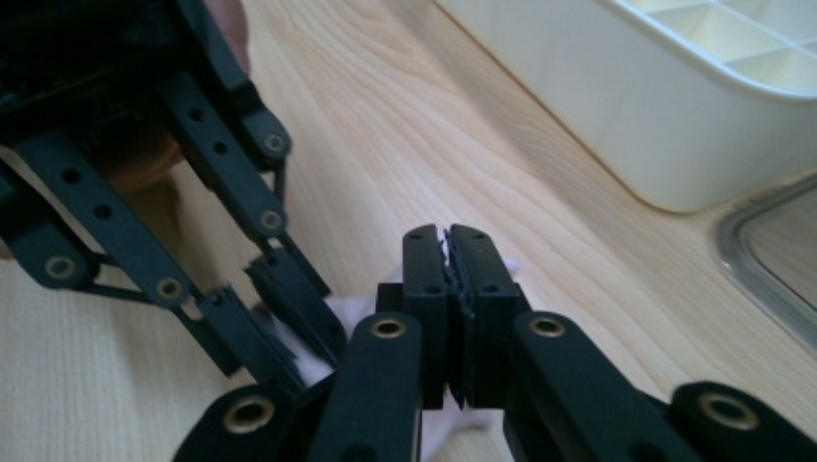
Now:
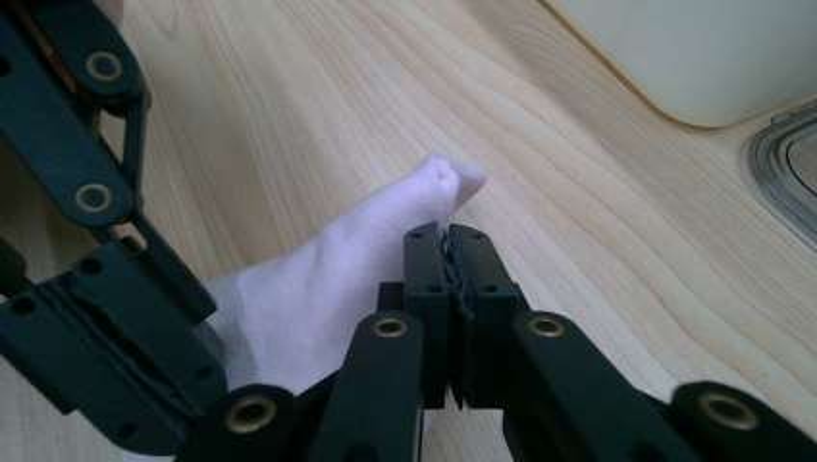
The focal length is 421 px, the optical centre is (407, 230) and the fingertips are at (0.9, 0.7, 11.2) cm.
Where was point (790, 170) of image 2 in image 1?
[749, 249]
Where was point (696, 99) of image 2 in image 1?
[668, 190]
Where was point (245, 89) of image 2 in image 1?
[300, 183]
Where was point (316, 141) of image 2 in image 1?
[357, 227]
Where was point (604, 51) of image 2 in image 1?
[591, 146]
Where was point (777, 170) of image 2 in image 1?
[739, 250]
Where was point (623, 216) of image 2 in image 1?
[608, 290]
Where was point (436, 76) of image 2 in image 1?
[453, 170]
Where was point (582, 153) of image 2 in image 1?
[574, 235]
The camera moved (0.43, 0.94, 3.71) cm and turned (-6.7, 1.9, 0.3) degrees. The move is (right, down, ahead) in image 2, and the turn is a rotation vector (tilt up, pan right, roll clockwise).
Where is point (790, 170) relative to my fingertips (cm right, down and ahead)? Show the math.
Match in image 1: (749, 249)
Lens distortion: small
With the camera's turn undone = (749, 249) rotated by (6.7, -1.9, -0.3) degrees = (727, 198)
Shift in x = 727 − 790 = -63 px
Pixels from centre = 727 − 407 = 320 px
Depth = (focal length × move right − pixels from centre × move ahead) ÷ shift = (421 × 0.43 − 320 × 3.71) ÷ (-63) = (181.03 − 1187.2) ÷ (-63) = -1006.17 ÷ (-63) = 16.0 cm
Right of the camera = (x − centre x) × depth ÷ focal length = (790 − 407) × 16.0 ÷ 421 = 14.6 cm
Down from the camera = (y − centre y) × depth ÷ focal length = (170 − 230) × 16.0 ÷ 421 = -2.3 cm
From the fingertips = (right, down, depth) − fingertips = (14.6, -2.3, 16.0) − (0.9, 0.7, 11.2) = (13.7, -3.0, 4.8) cm
Between the fingers? no
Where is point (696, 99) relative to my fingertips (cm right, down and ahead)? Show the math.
Match in image 1: (668, 190)
Lens distortion: small
With the camera's turn undone = (668, 190) rotated by (6.7, -1.9, -0.3) degrees = (653, 139)
Shift in x = 653 − 696 = -43 px
Pixels from centre = 653 − 407 = 246 px
Depth = (focal length × move right − pixels from centre × move ahead) ÷ shift = (421 × 0.43 − 246 × 3.71) ÷ (-43) = (181.03 − 912.66) ÷ (-43) = -731.63 ÷ (-43) = 17.0 cm
Right of the camera ≈ 11.8 cm
Down from the camera ≈ -5.4 cm
From the fingertips = (right, down, depth) − fingertips = (11.8, -5.4, 17.0) − (0.9, 0.7, 11.2) = (10.9, -6.1, 5.8) cm
Between the fingers? no
